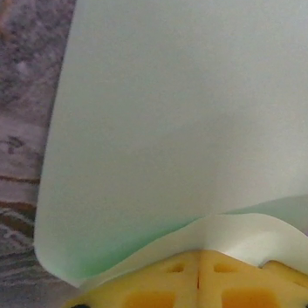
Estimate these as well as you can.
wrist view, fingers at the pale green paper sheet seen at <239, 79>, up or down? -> up
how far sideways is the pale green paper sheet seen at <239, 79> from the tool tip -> right: 8 millimetres
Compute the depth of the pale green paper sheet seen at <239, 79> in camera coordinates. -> 65 millimetres
